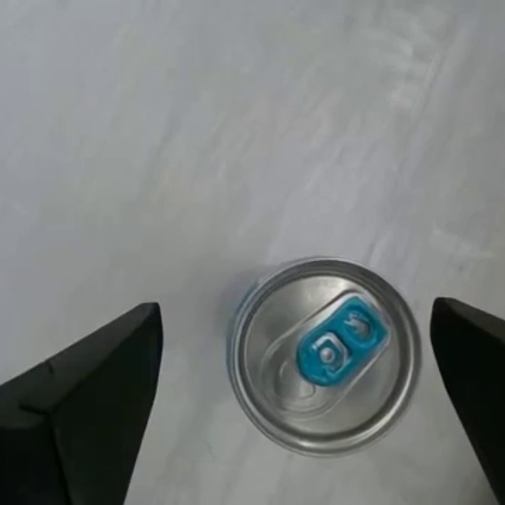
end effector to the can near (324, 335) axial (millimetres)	14
